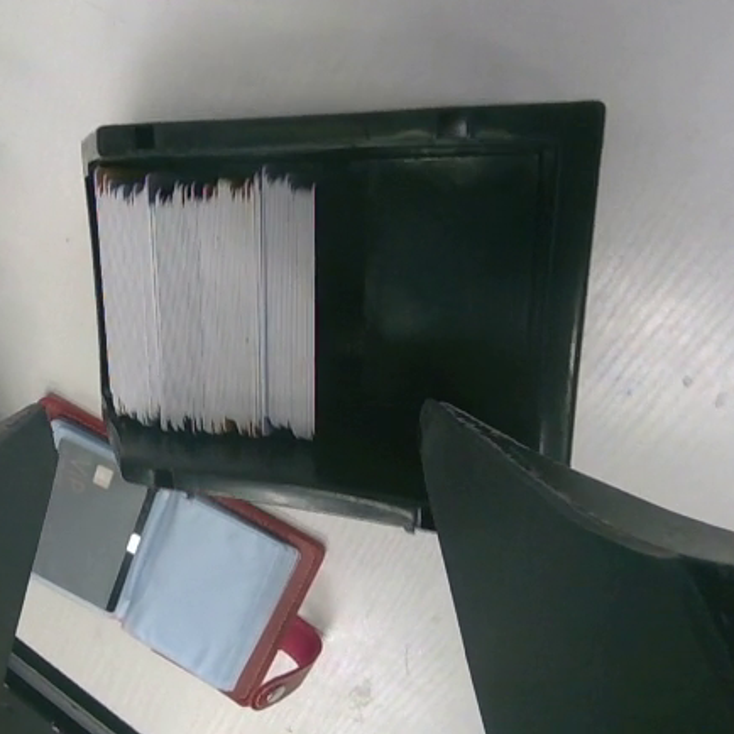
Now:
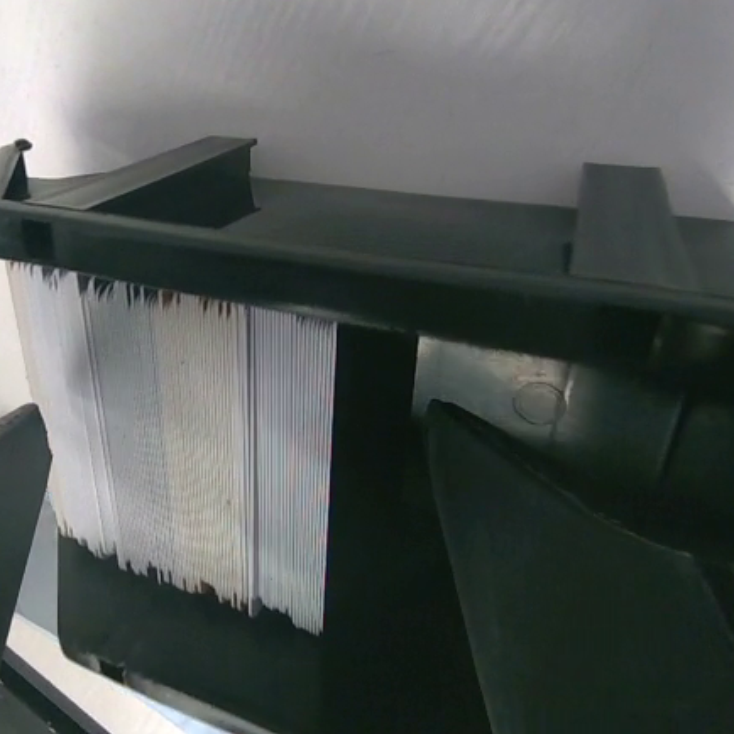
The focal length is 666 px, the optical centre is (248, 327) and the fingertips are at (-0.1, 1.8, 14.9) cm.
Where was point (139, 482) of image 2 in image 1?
[181, 348]
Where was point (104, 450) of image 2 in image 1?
[157, 332]
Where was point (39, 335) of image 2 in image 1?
[116, 246]
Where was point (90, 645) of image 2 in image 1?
[146, 467]
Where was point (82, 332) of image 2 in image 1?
[148, 237]
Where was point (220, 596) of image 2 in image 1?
[240, 427]
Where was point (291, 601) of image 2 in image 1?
[292, 415]
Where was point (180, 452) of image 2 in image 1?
[213, 311]
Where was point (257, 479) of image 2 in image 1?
[267, 317]
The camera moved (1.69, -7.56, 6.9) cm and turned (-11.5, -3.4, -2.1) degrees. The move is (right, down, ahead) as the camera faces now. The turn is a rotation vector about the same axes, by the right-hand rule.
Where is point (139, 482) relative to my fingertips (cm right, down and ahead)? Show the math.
In image 1: (181, 348)
Lens distortion: small
With the camera's turn undone = (181, 348) rotated by (11.5, 3.4, 2.1) degrees = (222, 212)
Disparity in y = 212 - 482 = -270 px
Pixels from centre = 212 - 327 = -115 px
Depth = (focal length · move down - pixels from centre · move ahead) / disparity = (666 · (-7.56) - (-115) · 6.9) / (-270) = (-5034.96 - (-793.5)) / (-270) = -4241.46 / (-270) = 15.7 cm
Right of the camera = (x - centre x) · depth / focal length = (139 - 248) · 15.7 / 666 = -2.6 cm
Down from the camera = (y - centre y) · depth / focal length = (482 - 327) · 15.7 / 666 = 3.7 cm
From the fingertips = (right, down, depth) - fingertips = (-2.6, 3.7, 15.7) - (-0.1, 1.8, 14.9) = (-2.5, 1.9, 0.8) cm
Would closing now pinch that exact spot? no
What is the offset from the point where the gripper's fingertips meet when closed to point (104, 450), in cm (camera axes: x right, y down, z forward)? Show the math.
In image 1: (157, 332)
Lens distortion: small
With the camera's turn undone = (157, 332) rotated by (11.5, 3.4, 2.1) degrees = (198, 194)
Disparity in y = 194 - 450 = -256 px
Pixels from centre = 194 - 327 = -133 px
Depth = (focal length · move down - pixels from centre · move ahead) / disparity = (666 · (-7.56) - (-133) · 6.9) / (-256) = (-5034.96 - (-917.7)) / (-256) = -4117.26 / (-256) = 16.1 cm
Right of the camera = (x - centre x) · depth / focal length = (104 - 248) · 16.1 / 666 = -3.5 cm
Down from the camera = (y - centre y) · depth / focal length = (450 - 327) · 16.1 / 666 = 3.0 cm
From the fingertips = (right, down, depth) - fingertips = (-3.5, 3.0, 16.1) - (-0.1, 1.8, 14.9) = (-3.4, 1.2, 1.2) cm
Would closing now pinch that exact spot? maybe
